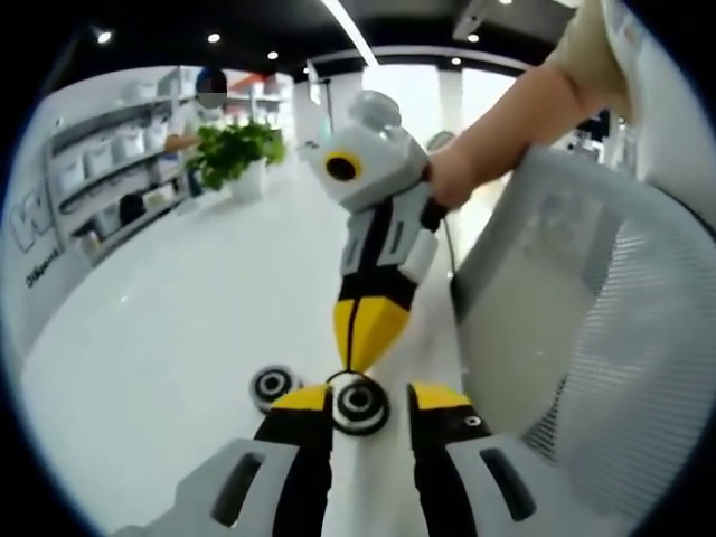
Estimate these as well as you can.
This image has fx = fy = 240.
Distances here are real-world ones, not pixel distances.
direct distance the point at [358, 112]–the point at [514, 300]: 8.6 in
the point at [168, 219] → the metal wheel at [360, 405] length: 44.2 in
